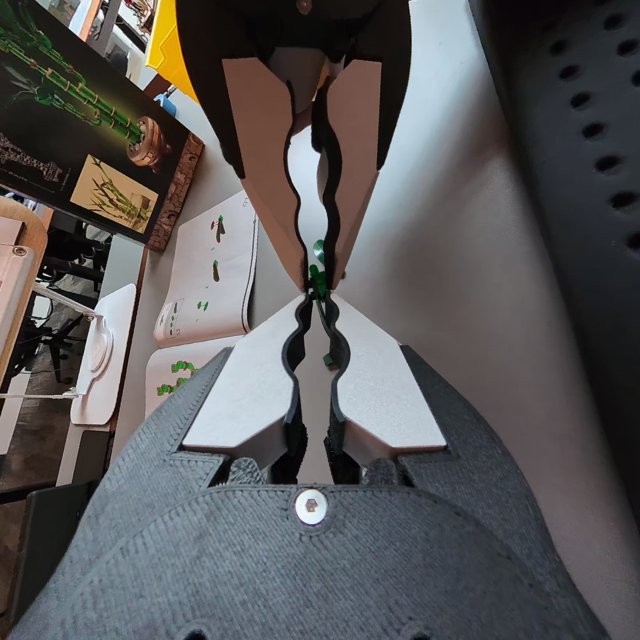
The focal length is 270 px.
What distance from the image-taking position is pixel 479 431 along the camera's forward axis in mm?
67

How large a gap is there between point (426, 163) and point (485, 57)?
8.5 cm

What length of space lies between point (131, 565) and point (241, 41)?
0.16 meters

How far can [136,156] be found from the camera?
0.37 metres

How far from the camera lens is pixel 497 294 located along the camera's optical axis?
6.45 inches

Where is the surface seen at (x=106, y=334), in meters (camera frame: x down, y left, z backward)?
(0.024, 0.359, -0.452)

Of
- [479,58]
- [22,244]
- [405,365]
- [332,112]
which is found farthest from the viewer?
[22,244]

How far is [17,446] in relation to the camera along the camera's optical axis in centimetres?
286.2

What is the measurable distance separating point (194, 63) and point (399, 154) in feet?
0.58

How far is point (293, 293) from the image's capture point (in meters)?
0.26

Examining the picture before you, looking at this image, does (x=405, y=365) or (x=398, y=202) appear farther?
(x=398, y=202)

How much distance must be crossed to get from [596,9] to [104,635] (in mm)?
310

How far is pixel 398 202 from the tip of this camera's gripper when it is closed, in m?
0.12

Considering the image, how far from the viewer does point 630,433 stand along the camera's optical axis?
0.11 meters

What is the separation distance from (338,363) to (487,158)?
18.7 cm

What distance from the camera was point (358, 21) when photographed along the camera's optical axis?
0.346 feet

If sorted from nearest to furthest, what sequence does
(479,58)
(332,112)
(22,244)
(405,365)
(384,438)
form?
(384,438) < (405,365) < (332,112) < (479,58) < (22,244)

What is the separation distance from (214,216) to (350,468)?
347 mm

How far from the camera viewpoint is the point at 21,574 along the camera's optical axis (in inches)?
11.99

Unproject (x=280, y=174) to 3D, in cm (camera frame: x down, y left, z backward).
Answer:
(-6.6, 1.8, -12.1)

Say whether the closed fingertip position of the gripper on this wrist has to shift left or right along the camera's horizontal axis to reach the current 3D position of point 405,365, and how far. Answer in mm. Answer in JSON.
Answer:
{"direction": "right", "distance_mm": 28}

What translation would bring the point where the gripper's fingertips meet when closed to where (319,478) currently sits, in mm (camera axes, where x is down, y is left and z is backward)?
(131, 0, -45)

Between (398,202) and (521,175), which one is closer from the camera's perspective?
(521,175)

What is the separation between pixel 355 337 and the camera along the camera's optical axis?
0.327 feet

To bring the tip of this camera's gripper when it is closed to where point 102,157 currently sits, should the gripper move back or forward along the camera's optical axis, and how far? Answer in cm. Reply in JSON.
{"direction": "forward", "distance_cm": 19.3}

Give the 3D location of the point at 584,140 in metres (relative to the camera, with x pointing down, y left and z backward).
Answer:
(-0.094, -0.138, -0.140)

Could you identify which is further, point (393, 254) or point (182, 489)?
point (393, 254)
